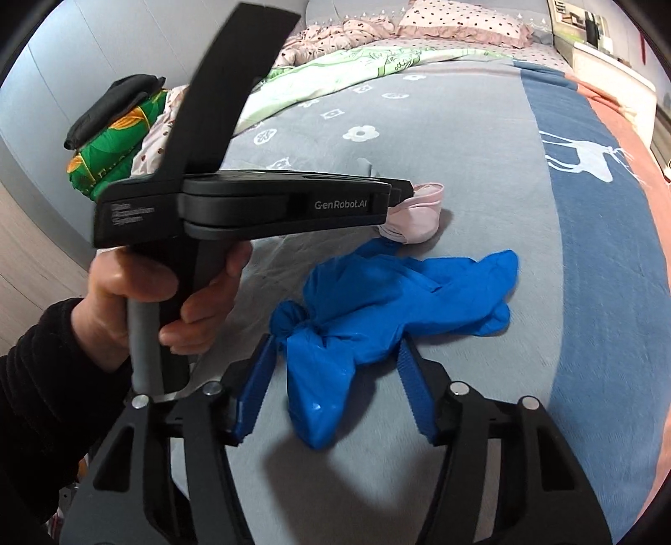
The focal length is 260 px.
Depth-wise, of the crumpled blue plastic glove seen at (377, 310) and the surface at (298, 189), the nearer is the surface at (298, 189).
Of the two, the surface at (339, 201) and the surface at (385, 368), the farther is the surface at (385, 368).
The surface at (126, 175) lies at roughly 727 mm from the camera.
